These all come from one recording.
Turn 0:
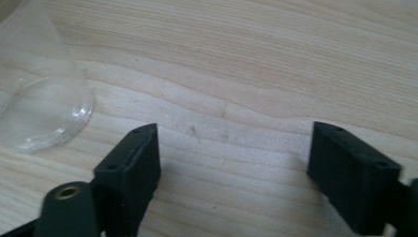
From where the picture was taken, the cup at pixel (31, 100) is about 0.125 m away.
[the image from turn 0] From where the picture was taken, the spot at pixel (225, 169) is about 0.106 m away.
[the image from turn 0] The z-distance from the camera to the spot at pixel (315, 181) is 0.100 m.
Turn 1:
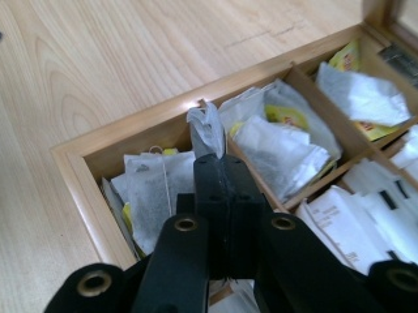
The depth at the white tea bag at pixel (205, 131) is 0.119 m.
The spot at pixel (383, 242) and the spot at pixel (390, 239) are 0.003 m apart.
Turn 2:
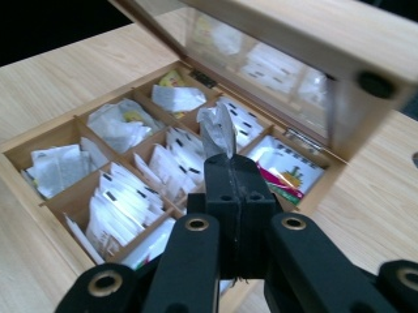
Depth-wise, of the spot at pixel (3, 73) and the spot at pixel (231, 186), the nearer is the spot at pixel (231, 186).
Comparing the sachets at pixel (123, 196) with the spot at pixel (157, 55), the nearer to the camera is the sachets at pixel (123, 196).
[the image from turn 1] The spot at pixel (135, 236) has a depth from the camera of 0.128 m.
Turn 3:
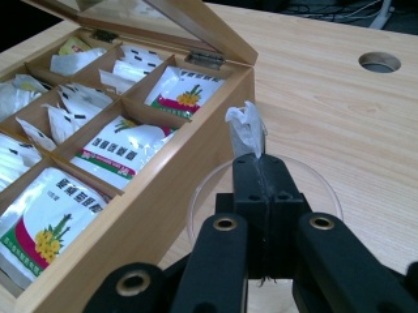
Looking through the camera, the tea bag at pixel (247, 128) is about 0.115 m away.
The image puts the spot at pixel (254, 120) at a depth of 0.112 m.
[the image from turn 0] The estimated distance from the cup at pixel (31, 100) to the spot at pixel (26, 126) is 0.016 m.
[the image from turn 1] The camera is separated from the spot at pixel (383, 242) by 0.137 m.
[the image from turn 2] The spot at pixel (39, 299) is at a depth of 0.231 m.
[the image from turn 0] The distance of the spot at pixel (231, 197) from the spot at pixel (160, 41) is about 0.105 m.
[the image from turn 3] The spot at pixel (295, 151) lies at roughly 0.268 m from the camera.
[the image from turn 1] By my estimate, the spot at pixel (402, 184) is 0.149 m from the camera.
